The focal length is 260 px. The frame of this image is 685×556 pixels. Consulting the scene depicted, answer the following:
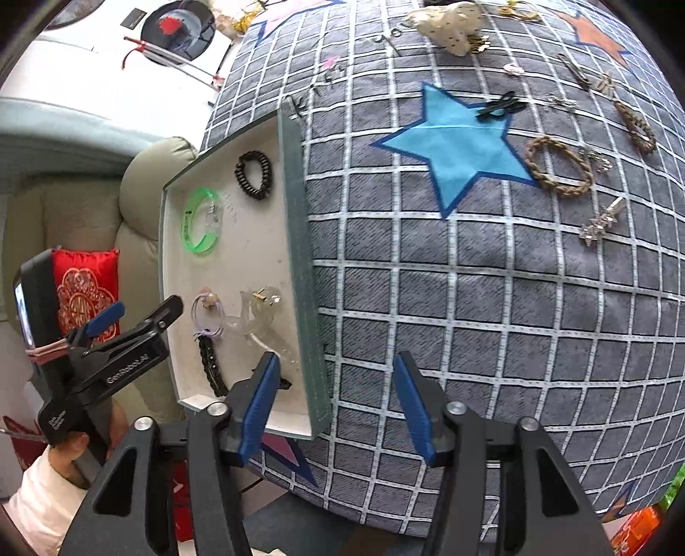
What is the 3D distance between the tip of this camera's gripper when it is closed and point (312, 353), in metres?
0.08

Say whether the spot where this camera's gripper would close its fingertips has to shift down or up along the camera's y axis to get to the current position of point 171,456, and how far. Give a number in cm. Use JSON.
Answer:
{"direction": "down", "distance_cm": 1.8}

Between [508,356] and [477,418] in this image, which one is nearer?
[477,418]

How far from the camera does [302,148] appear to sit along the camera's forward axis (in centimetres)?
22.6

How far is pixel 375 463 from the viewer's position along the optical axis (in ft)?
0.65

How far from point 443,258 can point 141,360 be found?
0.22 m

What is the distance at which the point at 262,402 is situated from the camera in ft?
0.29

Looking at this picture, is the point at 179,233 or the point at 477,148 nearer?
the point at 477,148

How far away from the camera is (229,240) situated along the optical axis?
26.1 cm

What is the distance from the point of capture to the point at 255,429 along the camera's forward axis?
0.08m

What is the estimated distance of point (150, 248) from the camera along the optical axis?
1.620ft

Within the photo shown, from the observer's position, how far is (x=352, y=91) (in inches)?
7.97

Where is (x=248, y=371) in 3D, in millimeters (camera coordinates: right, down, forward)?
(-89, 82, 253)

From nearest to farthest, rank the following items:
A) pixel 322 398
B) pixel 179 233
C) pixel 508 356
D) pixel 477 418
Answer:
pixel 477 418, pixel 508 356, pixel 322 398, pixel 179 233

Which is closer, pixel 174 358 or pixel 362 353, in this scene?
pixel 362 353

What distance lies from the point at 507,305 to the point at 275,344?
197 millimetres

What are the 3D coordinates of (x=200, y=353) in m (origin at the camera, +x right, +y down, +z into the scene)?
(-0.162, 0.073, 0.282)

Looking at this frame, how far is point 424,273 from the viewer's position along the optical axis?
184 mm

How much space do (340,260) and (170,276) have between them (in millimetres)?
232

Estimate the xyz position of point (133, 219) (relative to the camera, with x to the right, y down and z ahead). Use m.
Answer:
(-0.555, -0.199, 0.547)

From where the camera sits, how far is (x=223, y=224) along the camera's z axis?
0.27 meters

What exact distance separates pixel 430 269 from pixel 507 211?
2.95 inches

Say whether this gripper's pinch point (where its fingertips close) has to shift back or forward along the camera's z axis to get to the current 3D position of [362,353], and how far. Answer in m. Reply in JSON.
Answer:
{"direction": "forward", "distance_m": 0.075}

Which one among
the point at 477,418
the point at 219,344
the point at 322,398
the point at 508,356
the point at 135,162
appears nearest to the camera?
the point at 477,418

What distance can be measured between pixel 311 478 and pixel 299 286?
201 millimetres

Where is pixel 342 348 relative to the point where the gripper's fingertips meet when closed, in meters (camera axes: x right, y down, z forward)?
(0.004, 0.009, 0.083)

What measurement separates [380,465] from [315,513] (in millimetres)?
141
